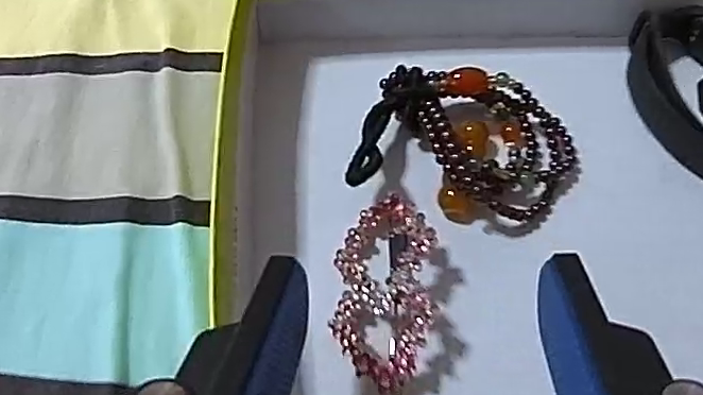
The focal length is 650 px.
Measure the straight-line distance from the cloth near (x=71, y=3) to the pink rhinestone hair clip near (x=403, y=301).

0.153 meters.

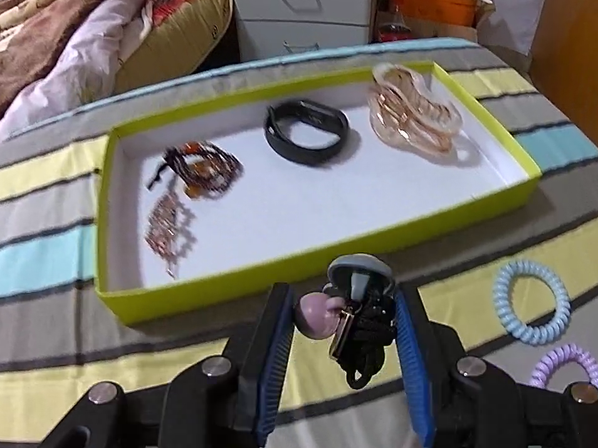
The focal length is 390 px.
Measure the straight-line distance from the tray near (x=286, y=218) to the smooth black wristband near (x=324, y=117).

0.092 meters.

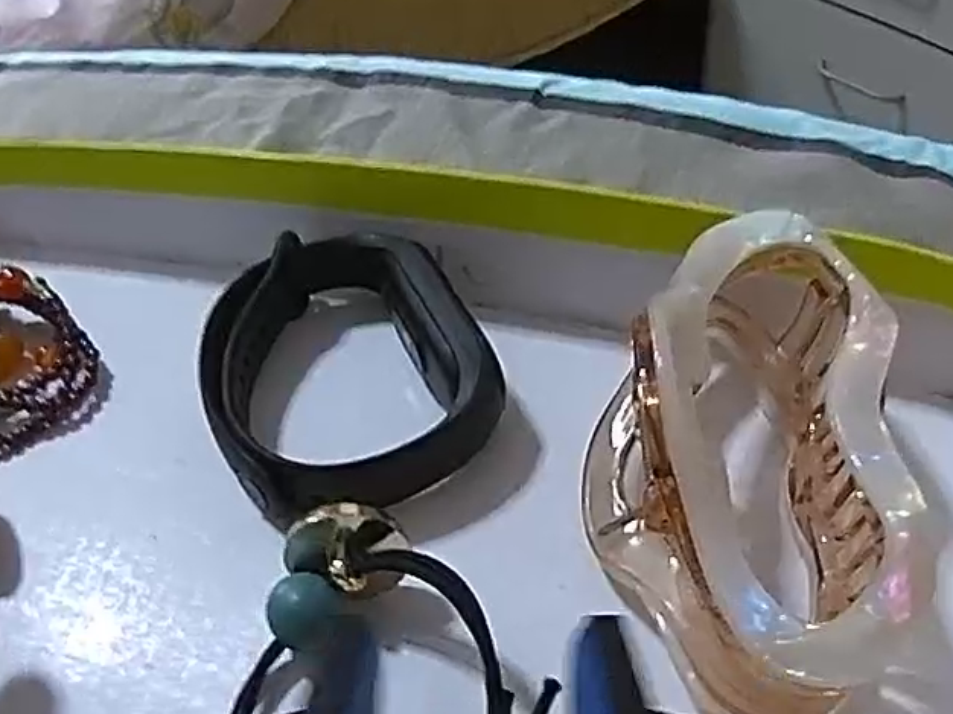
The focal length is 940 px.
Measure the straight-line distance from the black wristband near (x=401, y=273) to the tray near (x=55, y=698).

0.105 meters.

